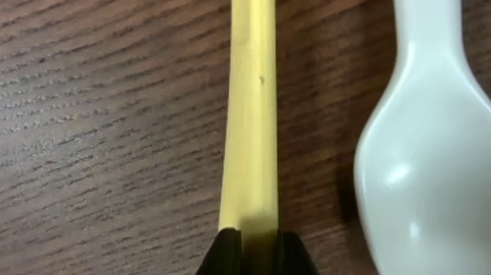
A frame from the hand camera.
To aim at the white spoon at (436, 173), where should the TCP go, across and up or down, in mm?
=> Right by 40 mm, up by 13 mm
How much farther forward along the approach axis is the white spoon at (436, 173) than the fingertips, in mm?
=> 10 mm
